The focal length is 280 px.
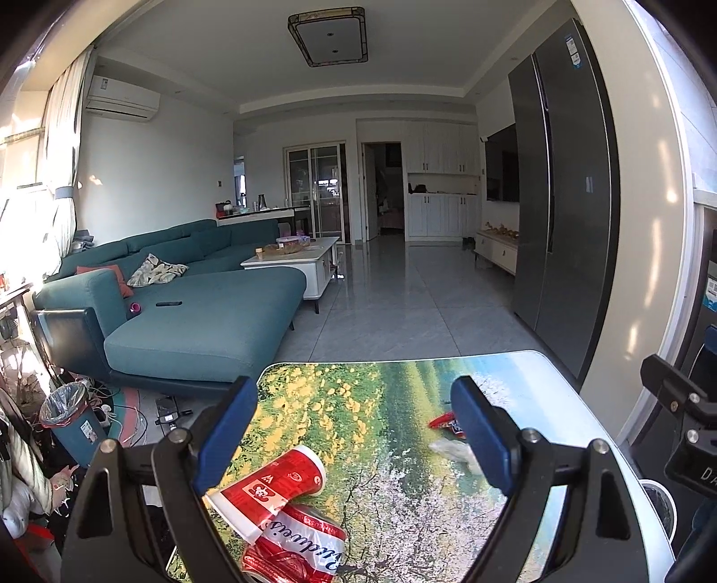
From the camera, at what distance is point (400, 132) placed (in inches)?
170.43

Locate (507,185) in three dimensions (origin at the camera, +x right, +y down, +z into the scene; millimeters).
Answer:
(1758, -1342, 2611)

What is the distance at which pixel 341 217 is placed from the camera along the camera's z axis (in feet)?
16.115

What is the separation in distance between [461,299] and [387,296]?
61.4cm

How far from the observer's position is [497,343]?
4.719ft

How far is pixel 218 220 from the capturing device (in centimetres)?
319.1

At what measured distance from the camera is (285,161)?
4.503 metres

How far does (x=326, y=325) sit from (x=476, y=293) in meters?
1.352

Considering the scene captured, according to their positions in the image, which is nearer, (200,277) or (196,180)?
(200,277)

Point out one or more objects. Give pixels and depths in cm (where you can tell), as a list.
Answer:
- sofa [196, 322]: 91.6 cm
- bin [658, 505]
- red paper cup [274, 487]: 20.9 cm
- crushed red can [295, 545]

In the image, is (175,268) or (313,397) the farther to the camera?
(175,268)

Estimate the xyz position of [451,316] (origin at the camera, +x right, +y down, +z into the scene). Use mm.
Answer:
(668, 95, 1832)

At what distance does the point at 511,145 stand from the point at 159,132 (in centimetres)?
385.5

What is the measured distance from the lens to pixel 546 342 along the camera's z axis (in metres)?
1.278

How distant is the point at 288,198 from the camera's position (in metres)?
4.746

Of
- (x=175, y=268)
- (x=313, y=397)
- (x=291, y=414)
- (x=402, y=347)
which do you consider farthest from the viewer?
(x=175, y=268)

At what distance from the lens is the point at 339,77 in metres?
2.672

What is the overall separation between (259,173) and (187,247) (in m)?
2.996
